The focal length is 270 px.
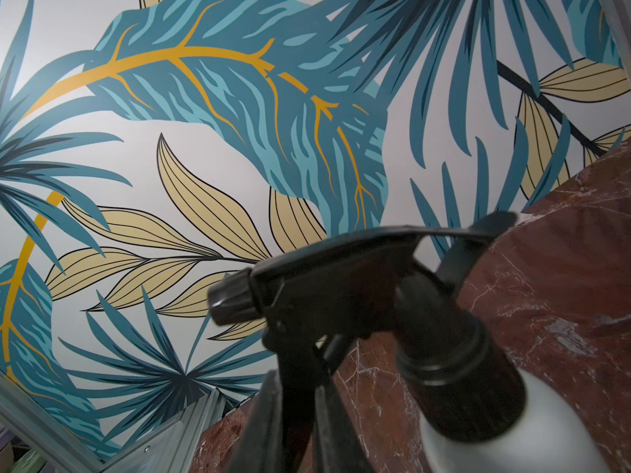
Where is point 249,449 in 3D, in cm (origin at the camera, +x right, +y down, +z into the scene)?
(-1.6, 4.6, 6.1)

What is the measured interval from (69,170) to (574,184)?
61.9 centimetres

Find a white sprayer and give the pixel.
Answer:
(506,430)

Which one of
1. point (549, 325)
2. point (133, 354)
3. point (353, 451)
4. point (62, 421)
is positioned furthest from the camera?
point (62, 421)

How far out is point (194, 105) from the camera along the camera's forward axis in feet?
1.073

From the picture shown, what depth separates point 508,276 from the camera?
26.8 centimetres

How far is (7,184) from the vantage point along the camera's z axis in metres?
0.338

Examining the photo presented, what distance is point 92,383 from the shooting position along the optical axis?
43.6 centimetres

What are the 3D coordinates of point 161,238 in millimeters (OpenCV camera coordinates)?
(-226, 3, 373)

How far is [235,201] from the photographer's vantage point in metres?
0.365

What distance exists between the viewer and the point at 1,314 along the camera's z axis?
39.2cm

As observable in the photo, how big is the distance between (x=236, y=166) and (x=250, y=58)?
12.4 cm

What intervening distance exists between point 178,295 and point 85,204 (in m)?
0.177

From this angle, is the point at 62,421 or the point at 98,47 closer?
the point at 98,47

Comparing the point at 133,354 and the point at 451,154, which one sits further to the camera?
the point at 133,354

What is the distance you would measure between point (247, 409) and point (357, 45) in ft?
1.506

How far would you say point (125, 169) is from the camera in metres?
0.343

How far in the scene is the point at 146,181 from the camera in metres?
0.349
